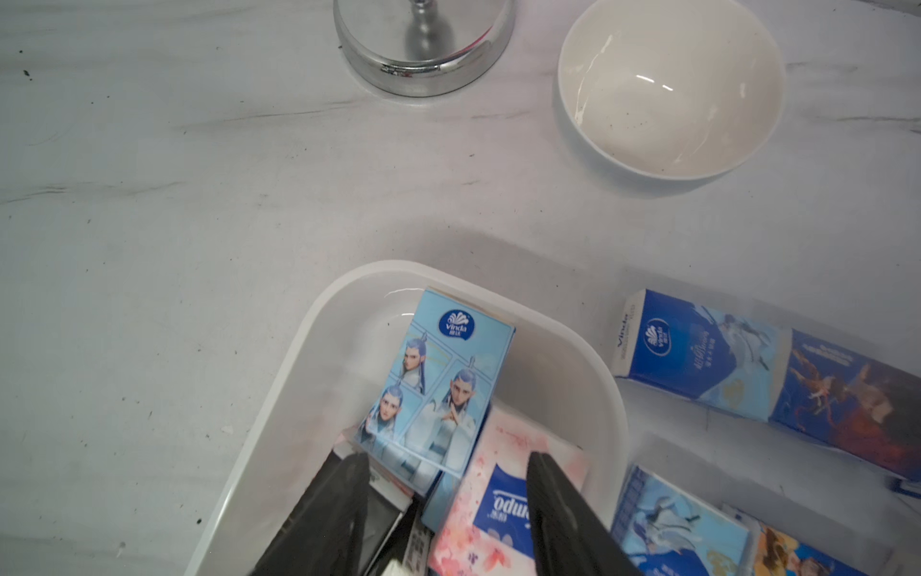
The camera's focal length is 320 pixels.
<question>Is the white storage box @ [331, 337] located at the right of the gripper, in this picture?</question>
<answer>no</answer>
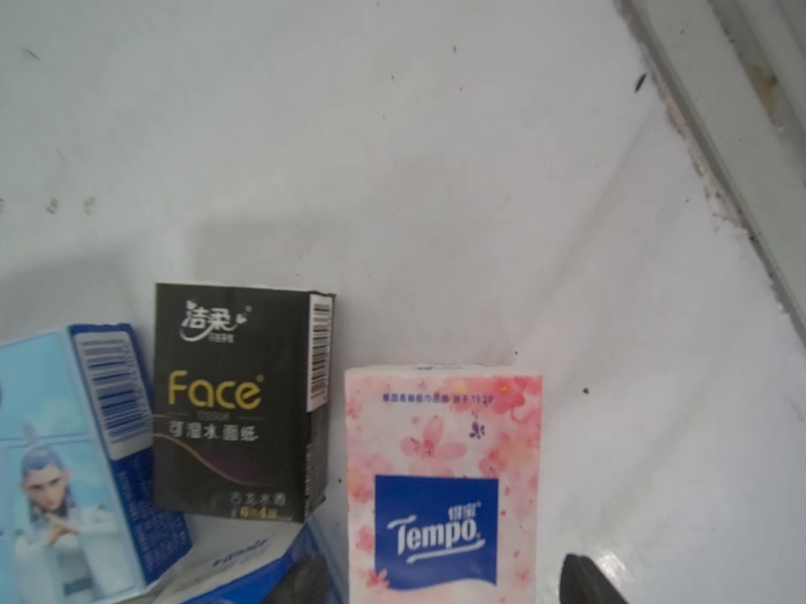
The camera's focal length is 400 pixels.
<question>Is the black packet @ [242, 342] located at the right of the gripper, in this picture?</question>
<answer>no</answer>
